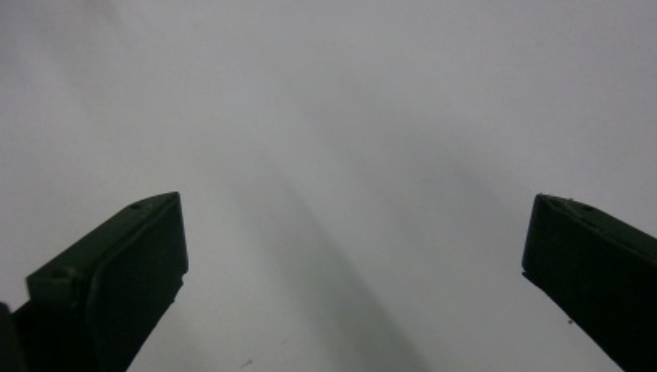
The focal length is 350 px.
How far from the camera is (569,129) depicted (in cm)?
19.9

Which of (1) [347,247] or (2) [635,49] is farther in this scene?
(2) [635,49]

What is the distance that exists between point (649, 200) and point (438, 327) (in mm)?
132

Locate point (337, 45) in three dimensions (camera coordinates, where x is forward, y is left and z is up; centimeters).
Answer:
(21.9, -0.5, 8.8)

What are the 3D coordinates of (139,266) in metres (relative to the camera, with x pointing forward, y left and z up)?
(0.068, 0.037, -0.016)

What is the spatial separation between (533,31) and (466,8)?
0.145 feet

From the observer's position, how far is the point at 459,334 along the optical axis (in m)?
0.168

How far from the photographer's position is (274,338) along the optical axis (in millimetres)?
168

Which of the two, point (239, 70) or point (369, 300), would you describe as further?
point (239, 70)

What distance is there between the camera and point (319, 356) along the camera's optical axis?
0.165m

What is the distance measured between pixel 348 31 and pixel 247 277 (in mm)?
161

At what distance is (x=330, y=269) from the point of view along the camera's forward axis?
17.8 cm

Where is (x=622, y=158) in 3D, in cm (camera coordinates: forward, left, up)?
(19.3, -16.2, 1.5)

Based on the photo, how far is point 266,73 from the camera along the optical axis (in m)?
0.213

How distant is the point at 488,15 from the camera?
0.224 meters

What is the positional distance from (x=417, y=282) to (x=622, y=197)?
0.120 meters

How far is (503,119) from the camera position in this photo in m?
0.201

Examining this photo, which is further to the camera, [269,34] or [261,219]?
[269,34]

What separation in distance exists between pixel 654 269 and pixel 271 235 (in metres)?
0.150

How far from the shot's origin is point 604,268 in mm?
70

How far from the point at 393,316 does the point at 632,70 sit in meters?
0.204
